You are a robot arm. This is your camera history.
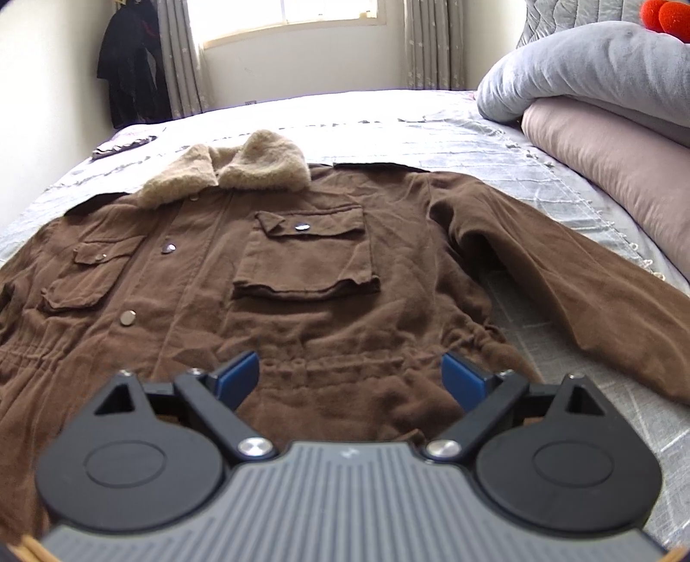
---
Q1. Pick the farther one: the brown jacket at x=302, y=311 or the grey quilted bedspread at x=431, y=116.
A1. The grey quilted bedspread, it's more distant.

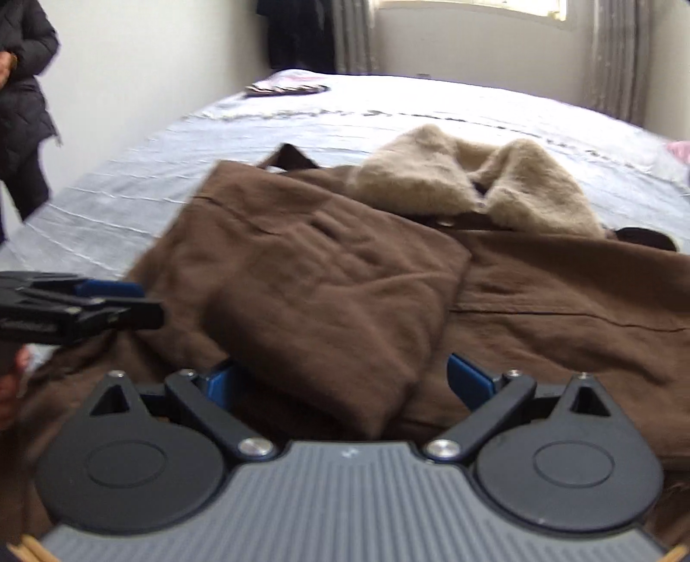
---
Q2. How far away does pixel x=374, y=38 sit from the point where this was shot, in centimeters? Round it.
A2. Depth: 167 cm.

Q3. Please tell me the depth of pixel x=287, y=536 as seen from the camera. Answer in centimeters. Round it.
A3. Estimated at 4 cm.

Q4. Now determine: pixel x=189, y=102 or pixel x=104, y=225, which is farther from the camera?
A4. It would be pixel x=189, y=102.

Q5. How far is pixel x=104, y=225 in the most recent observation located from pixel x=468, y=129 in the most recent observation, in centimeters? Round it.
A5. It comes to 68 cm.

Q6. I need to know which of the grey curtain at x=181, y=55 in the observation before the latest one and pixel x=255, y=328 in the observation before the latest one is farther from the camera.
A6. The grey curtain at x=181, y=55 in the observation before the latest one, I'd say.

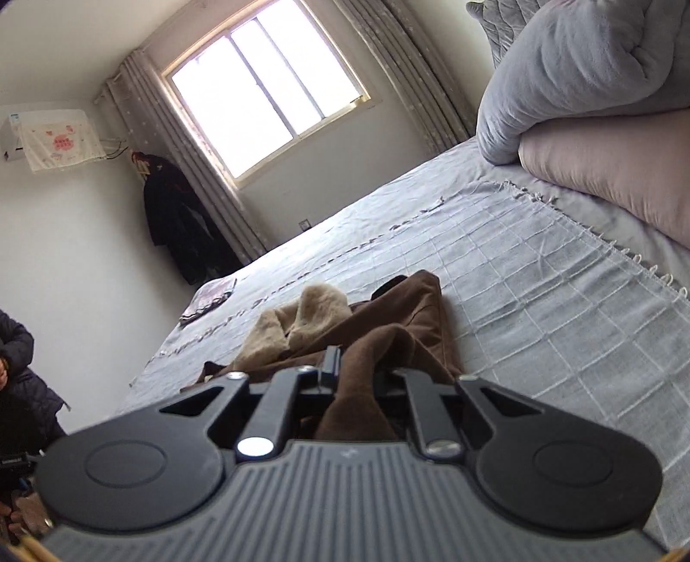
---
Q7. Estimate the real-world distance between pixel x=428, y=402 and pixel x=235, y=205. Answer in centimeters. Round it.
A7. roughly 255 cm

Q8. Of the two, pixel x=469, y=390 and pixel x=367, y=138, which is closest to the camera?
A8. Closer: pixel x=469, y=390

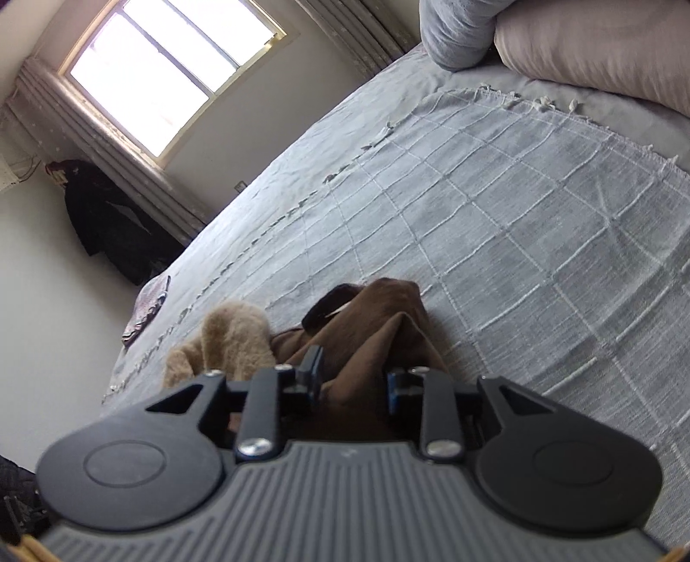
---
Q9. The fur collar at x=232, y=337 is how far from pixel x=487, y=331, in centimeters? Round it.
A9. 26 cm or so.

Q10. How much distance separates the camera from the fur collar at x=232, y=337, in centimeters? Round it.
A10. 34 cm from the camera.

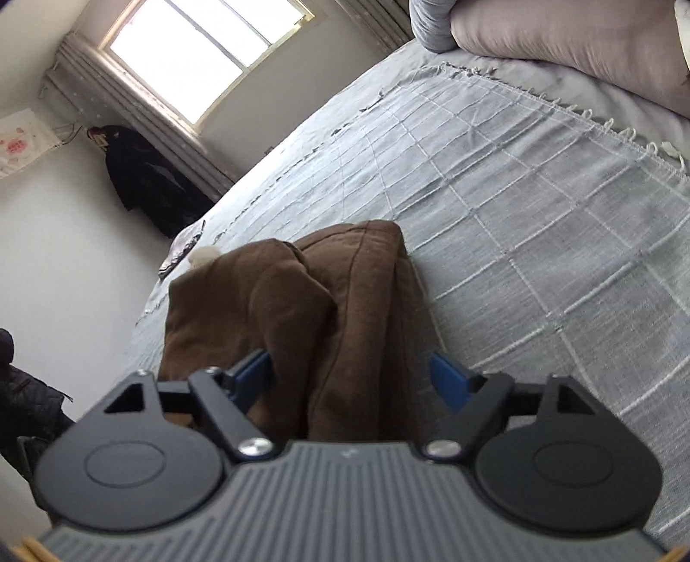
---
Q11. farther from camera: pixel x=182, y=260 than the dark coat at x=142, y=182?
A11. no

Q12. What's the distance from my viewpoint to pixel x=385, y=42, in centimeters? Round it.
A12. That's 174 cm.

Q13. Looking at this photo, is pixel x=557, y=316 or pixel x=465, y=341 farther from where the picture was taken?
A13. Farther: pixel x=465, y=341

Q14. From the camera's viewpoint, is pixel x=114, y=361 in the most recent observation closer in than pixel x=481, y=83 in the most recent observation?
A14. no

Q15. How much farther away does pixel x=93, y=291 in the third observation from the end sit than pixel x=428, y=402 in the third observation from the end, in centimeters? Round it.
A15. 146 cm, approximately.

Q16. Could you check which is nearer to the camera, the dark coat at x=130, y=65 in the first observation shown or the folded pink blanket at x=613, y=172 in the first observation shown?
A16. The nearer one is the folded pink blanket.

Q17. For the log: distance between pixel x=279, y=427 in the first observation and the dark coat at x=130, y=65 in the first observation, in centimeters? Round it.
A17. The distance is about 246 cm.

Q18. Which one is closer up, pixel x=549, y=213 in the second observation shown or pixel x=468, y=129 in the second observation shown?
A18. That's pixel x=549, y=213 in the second observation shown.

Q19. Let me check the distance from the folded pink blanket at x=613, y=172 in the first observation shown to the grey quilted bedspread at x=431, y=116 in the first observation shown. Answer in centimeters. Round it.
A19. Roughly 56 cm.

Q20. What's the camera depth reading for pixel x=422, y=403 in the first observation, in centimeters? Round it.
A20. Looks like 16 cm.

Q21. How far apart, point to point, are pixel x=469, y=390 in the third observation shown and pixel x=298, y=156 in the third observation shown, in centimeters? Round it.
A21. About 255 cm apart.

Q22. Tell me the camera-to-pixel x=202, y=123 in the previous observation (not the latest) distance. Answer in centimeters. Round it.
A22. Roughly 187 cm.

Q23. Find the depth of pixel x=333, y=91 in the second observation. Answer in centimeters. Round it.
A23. The camera is 90 cm from pixel x=333, y=91 in the second observation.

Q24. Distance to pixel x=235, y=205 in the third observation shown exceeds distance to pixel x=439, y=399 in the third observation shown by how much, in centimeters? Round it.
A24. by 230 cm

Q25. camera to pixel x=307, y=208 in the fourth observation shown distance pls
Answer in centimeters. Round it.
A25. Approximately 60 cm.

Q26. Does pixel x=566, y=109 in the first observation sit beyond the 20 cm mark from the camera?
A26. yes

